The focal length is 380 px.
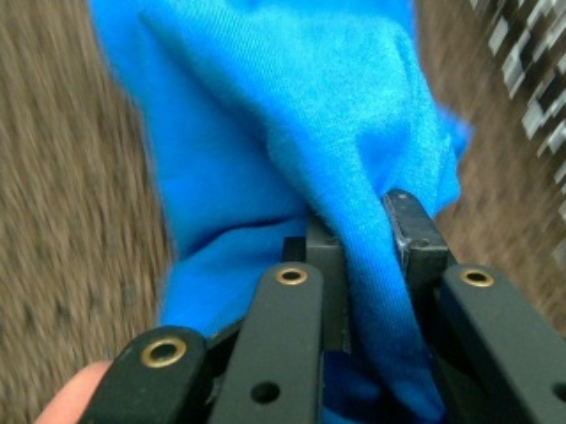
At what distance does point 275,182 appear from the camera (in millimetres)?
116

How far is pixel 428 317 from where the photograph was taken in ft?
0.263

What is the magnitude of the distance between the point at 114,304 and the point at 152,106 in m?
0.097

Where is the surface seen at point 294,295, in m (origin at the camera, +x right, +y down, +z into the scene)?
(0.002, 0.015, 0.068)

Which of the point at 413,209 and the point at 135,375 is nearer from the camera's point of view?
the point at 135,375

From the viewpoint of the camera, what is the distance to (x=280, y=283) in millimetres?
71

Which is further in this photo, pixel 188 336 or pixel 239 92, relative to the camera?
pixel 239 92

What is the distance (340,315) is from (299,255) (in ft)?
0.054

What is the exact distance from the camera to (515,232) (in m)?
0.176

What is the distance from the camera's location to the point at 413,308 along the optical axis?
8.1 centimetres

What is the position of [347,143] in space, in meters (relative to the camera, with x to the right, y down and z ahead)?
(0.015, -0.016, 0.088)

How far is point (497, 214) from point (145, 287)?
170mm

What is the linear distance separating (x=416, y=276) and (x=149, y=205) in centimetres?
14.6

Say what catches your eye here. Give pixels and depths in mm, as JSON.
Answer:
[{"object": "blue cloth", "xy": [299, 124], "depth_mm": 89}]

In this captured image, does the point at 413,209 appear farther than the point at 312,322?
Yes

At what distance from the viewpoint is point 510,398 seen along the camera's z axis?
0.049 metres

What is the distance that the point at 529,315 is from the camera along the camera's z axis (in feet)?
0.193

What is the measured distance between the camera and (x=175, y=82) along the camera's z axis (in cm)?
11.4
